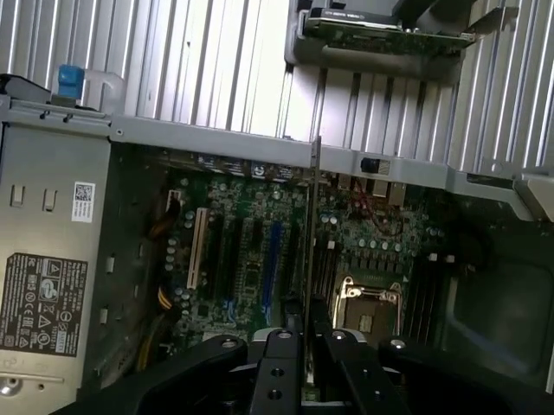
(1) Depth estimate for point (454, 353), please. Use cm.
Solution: 36.5
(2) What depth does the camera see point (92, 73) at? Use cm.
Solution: 24.1
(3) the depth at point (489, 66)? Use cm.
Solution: 39.8
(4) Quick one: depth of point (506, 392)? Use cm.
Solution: 7.7
